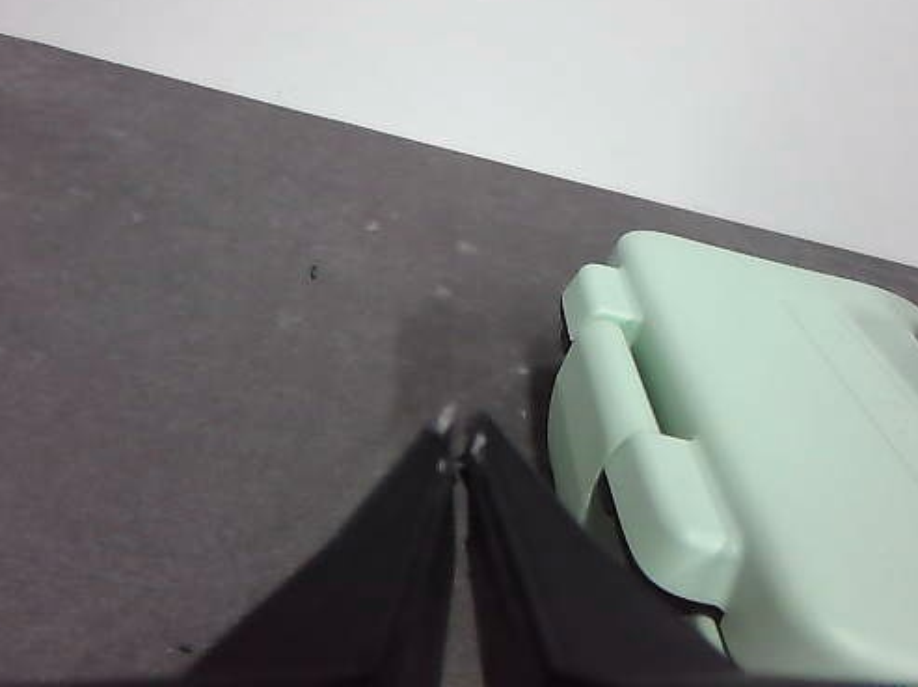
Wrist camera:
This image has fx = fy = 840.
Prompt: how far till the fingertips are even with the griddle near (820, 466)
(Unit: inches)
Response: 4.8

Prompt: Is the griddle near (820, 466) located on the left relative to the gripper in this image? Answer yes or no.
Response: no

